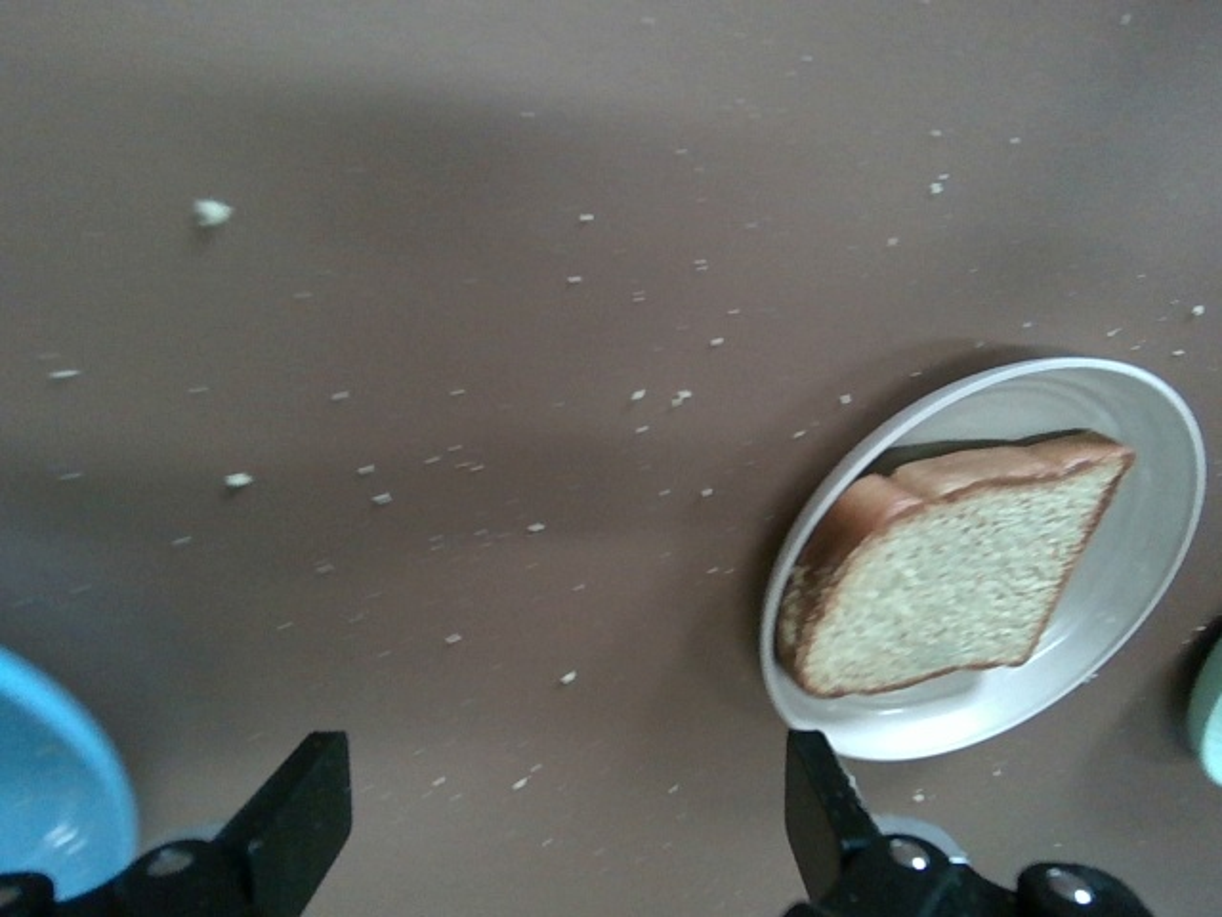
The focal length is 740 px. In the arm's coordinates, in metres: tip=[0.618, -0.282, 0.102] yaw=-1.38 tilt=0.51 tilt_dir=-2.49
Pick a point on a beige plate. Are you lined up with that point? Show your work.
Beige plate: pixel (1146, 575)
Where the gripper would land: (508, 488)
Offset right in the image ≈ 0.279 m
Offset up in the image ≈ -0.079 m
Image right, in the arm's axes = (cos(yaw), sin(yaw)) = (cos(-1.38), sin(-1.38)) = (0.190, -0.982)
Image up, in the arm's axes = (-sin(yaw), cos(yaw)) = (0.982, 0.190)
Move = offset right × image right + offset up × image up = 0.279 × (0.190, -0.982) + (-0.079) × (0.982, 0.190) = (-0.025, -0.289) m
Goal = tip + move = (0.618, -0.282) + (-0.025, -0.289) = (0.593, -0.571) m
Length of the move = √((-0.025)² + (-0.289)²) = 0.290 m
Lined up (within 0.02 m)? 0.290 ≥ 0.02, so no
